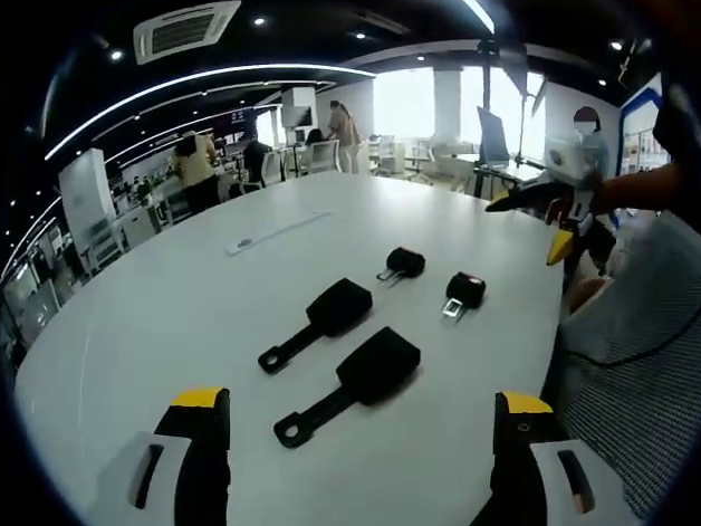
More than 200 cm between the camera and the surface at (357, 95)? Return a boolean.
True
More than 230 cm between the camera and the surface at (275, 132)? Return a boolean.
True
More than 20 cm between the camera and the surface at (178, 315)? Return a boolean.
True
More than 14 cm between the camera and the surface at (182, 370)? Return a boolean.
True
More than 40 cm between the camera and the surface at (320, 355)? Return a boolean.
False
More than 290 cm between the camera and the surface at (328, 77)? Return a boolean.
True
